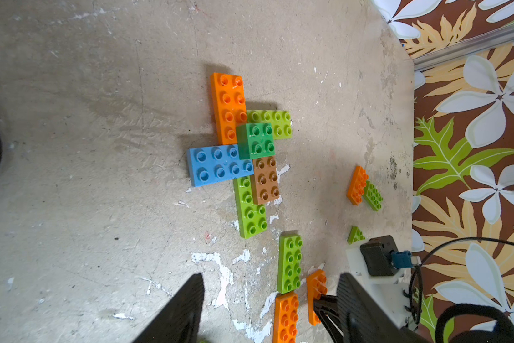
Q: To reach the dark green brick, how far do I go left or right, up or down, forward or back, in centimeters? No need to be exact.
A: 2 centimetres left, then 2 centimetres up, then 13 centimetres forward
